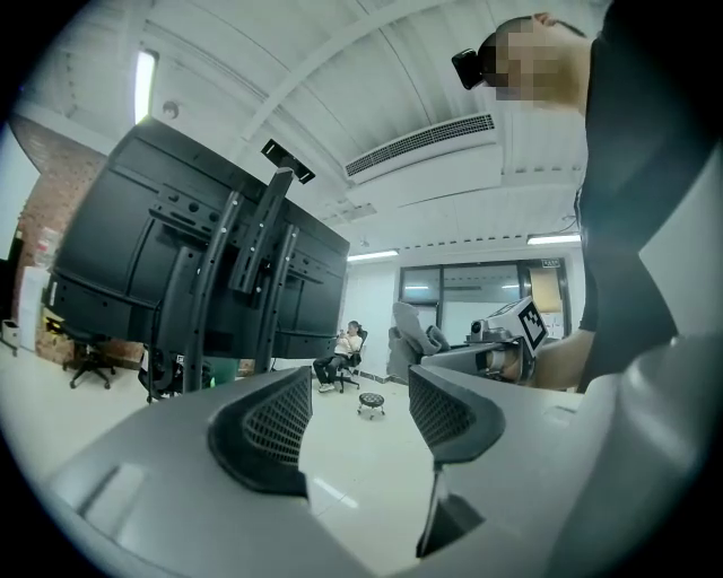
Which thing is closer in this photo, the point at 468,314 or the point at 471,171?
the point at 471,171

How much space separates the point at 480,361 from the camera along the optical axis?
0.497ft

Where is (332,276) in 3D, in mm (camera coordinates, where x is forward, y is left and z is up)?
(943, 156, 62)

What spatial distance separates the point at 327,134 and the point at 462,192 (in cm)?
157.9

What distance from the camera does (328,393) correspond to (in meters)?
2.439

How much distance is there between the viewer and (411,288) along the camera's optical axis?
3953mm

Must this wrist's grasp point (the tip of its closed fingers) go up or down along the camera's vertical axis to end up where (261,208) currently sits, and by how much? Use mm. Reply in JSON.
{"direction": "up", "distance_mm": 328}

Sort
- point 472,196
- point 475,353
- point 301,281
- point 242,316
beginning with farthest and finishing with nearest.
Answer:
1. point 472,196
2. point 301,281
3. point 242,316
4. point 475,353

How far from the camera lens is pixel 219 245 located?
380 mm

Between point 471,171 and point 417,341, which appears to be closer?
point 417,341

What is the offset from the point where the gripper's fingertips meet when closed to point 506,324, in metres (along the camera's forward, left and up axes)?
(0.062, -0.173, 0.007)

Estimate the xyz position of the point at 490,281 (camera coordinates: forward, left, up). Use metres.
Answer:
(3.086, -2.740, 0.113)

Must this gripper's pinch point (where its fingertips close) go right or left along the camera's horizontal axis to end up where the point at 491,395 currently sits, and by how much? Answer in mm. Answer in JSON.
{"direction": "right", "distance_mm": 37}

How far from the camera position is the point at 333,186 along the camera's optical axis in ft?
7.040

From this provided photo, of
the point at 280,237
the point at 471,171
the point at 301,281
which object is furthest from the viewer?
the point at 471,171

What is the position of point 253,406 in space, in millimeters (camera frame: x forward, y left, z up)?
(48, 39, -43)

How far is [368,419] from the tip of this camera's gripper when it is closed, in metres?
2.394

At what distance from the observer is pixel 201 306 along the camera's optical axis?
34.1cm

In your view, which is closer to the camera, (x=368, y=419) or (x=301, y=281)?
(x=301, y=281)

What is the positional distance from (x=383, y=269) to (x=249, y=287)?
3.885 metres

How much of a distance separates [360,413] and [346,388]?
84.3 cm

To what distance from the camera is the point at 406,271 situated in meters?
4.145

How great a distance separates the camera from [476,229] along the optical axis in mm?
2608

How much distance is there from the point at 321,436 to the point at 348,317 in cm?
297.2

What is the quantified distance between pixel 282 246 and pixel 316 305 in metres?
0.363

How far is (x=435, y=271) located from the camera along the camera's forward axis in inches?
148.32

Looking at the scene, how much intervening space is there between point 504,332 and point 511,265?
13.465 ft
